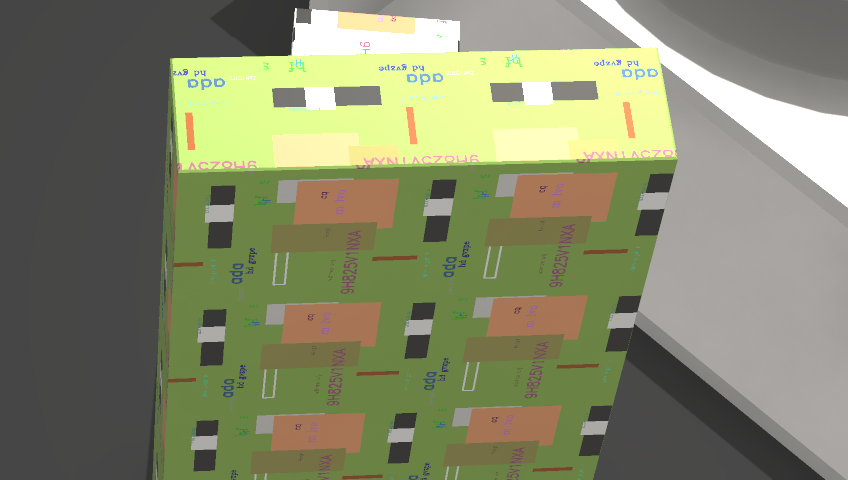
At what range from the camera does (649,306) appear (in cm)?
146.6

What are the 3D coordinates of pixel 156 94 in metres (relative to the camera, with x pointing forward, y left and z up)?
(1.525, 0.129, 0.070)

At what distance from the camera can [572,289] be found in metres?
1.212

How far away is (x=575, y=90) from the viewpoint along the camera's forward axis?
1161 millimetres

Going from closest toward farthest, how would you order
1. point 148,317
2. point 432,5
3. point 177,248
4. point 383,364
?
point 177,248, point 383,364, point 148,317, point 432,5

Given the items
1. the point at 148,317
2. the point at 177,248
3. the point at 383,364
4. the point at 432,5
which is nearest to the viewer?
the point at 177,248

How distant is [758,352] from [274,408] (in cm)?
29.0

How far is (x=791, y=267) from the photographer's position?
4.875 feet

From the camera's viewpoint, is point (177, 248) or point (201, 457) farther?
point (201, 457)

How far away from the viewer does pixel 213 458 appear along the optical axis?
4.227 ft

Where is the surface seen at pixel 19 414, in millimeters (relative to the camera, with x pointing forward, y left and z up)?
(1415, 181, -78)

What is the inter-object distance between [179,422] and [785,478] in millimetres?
314

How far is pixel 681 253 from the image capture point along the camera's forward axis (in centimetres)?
148.5

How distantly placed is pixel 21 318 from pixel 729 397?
1.073ft

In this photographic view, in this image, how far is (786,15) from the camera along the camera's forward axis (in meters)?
1.342

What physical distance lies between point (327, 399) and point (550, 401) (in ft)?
0.301

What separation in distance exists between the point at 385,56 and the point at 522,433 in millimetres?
207

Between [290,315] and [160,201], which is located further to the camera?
[160,201]

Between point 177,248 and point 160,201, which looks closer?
point 177,248

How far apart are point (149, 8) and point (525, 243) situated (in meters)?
0.426

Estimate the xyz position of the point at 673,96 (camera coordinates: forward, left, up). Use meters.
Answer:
(1.538, -0.122, 0.070)

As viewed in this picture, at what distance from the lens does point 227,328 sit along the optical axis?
1.210 m

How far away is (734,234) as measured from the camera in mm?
1494
